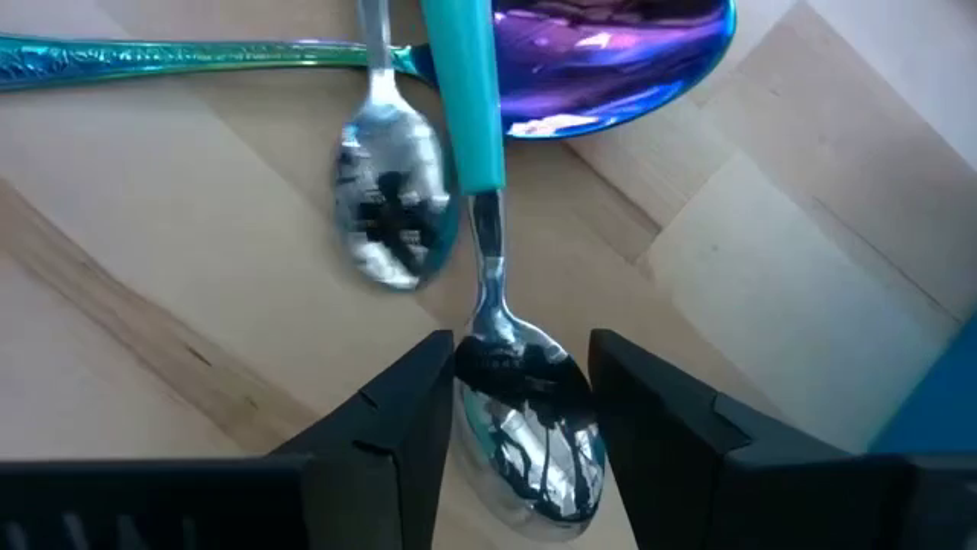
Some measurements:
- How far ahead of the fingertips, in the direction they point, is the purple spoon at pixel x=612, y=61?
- 1.9 centimetres
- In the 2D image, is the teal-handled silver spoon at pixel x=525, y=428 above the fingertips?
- no
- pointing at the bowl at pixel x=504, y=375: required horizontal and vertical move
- left 0.7 centimetres, down 0.3 centimetres
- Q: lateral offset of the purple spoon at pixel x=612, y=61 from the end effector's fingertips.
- right 1.6 centimetres
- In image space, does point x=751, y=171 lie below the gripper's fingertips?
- no
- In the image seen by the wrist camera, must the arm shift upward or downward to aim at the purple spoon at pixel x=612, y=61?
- up
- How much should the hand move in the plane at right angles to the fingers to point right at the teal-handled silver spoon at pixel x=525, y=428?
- left 0.2 centimetres, down 1.2 centimetres
